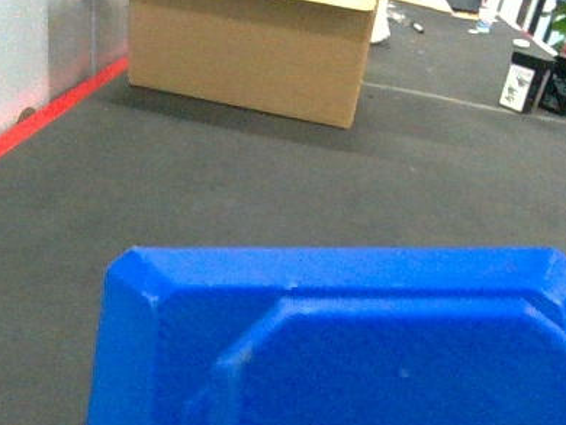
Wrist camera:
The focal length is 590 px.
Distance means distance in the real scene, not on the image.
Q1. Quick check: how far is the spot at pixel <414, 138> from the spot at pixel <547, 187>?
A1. 0.258 m

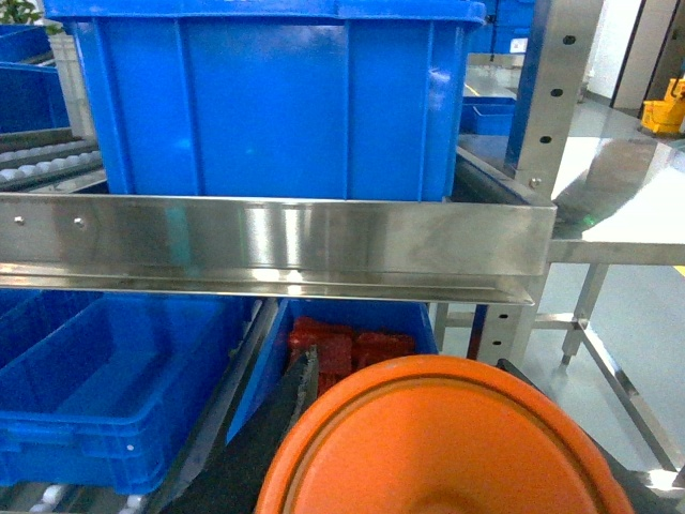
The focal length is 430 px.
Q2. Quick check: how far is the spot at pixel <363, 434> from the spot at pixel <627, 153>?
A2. 1.192 m

